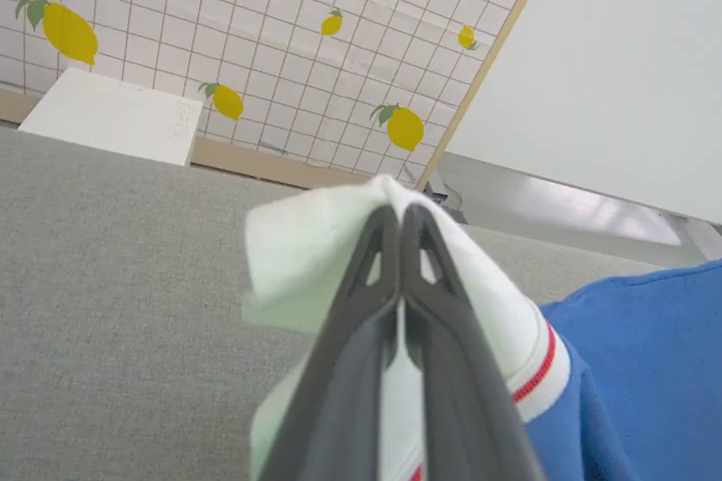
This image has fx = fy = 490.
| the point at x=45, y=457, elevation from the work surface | 0.0 inches. |
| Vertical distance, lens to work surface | 10.0 inches. |
